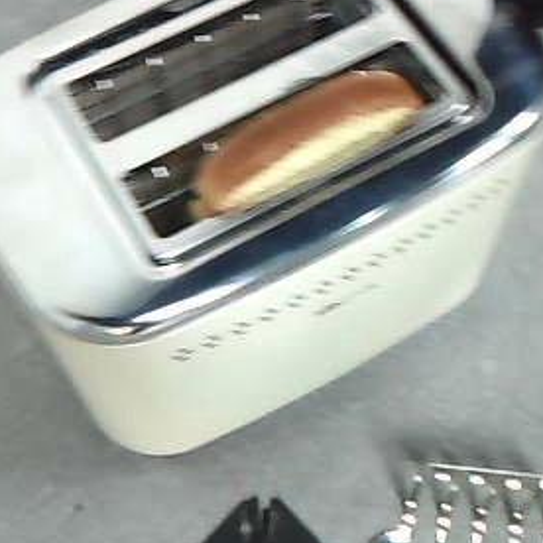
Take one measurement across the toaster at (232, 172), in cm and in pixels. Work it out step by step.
True size ~ 24.0 cm
Edge pixels: (21, 299), (500, 12)
Apparent size = sqrt((500 - 21)**2 + (299 - 12)**2) = 558 px
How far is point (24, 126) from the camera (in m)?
0.370
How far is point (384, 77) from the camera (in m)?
0.383
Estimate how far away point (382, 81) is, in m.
0.381
